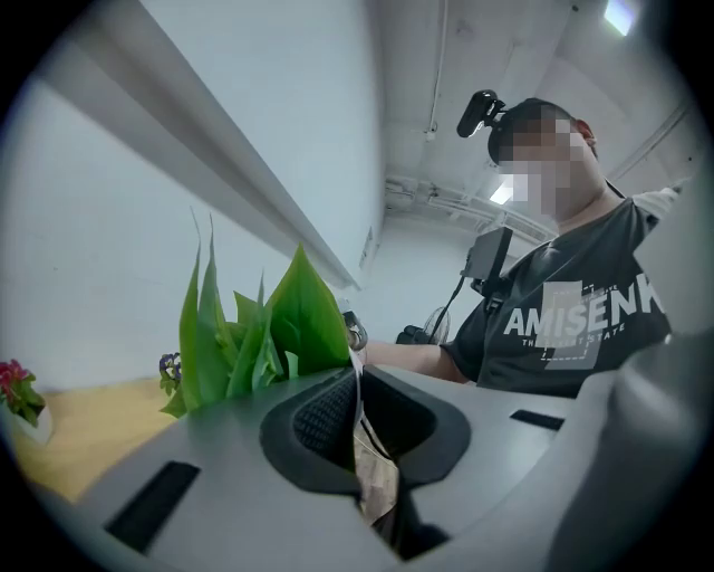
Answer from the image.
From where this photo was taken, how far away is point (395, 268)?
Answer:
2.77 m.
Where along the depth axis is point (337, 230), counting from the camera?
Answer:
1.10 m.
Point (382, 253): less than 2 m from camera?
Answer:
No.
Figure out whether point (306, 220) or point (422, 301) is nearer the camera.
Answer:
Point (306, 220).
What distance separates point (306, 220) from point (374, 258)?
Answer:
2.23 m.
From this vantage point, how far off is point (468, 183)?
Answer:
1.87 m.
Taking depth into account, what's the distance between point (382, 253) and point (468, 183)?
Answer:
1.72 m.
